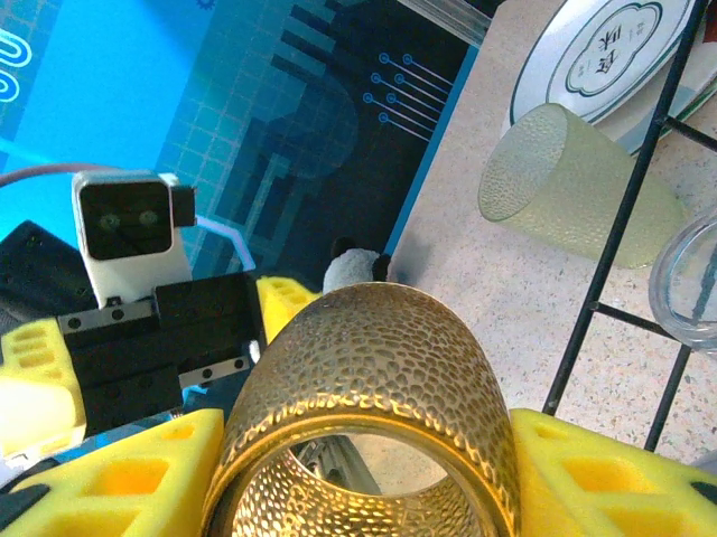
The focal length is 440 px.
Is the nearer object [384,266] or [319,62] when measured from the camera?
[384,266]

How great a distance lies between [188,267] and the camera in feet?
0.839

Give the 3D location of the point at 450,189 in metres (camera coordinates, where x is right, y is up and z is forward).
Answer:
(0.130, 0.120, 0.629)

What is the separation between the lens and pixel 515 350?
38.2 centimetres

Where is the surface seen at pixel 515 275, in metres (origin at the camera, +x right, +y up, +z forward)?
(0.149, -0.003, 0.419)

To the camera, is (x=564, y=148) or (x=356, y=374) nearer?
(x=356, y=374)

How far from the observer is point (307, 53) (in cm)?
73.1

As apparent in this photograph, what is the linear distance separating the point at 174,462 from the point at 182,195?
0.625 feet

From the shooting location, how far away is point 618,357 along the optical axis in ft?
0.949

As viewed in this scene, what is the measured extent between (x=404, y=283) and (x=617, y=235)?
0.477m

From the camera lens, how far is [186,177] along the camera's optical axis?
71.9cm

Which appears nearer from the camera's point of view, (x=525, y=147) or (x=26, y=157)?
(x=525, y=147)

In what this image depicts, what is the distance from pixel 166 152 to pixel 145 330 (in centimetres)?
55.3

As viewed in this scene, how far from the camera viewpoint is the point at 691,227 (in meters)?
0.168

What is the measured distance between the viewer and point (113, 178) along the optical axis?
0.694 ft

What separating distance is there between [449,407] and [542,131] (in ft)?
0.779

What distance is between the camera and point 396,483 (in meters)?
0.464

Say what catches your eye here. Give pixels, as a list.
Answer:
- frosted glass (571, 185)
